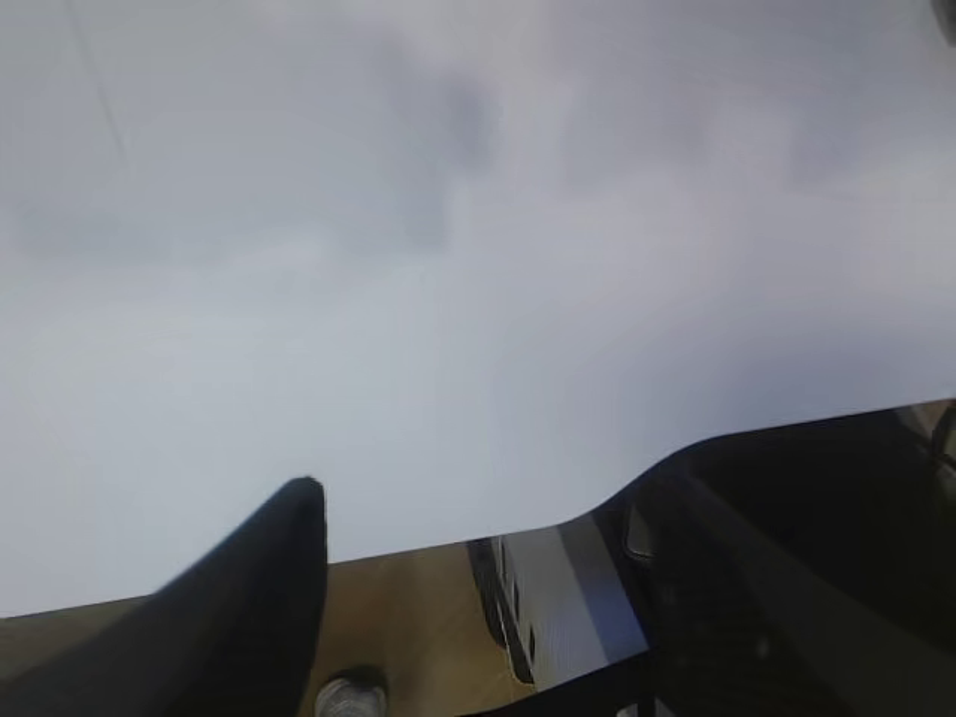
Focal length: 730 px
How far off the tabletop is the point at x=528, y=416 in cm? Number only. 0.0
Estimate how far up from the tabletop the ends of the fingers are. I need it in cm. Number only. 10.9
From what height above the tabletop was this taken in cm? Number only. 21.1
